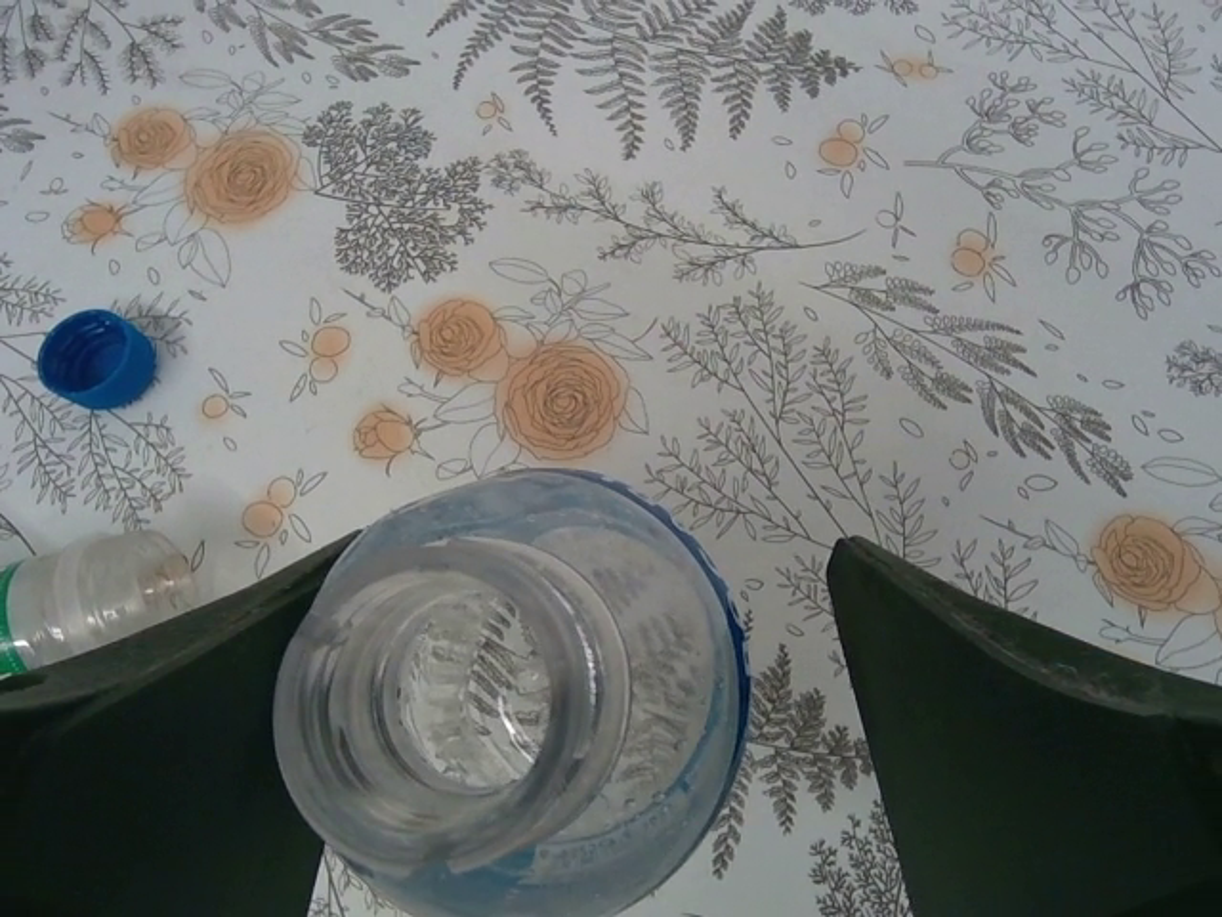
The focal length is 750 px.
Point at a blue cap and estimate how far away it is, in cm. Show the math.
Pixel: (96, 360)
Edges: (76, 404), (121, 315)
Size in pixels = √((121 - 76)² + (404 - 315)²) = 100 px
True size ≈ 3.1 cm
Distance from the camera = focal length · true size / size in pixels = 750 · 3.1 / 100 = 23.2 cm
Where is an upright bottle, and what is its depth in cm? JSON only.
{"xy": [506, 707], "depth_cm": 9.2}
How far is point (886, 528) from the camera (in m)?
0.218
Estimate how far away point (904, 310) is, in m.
0.238
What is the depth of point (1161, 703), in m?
0.067
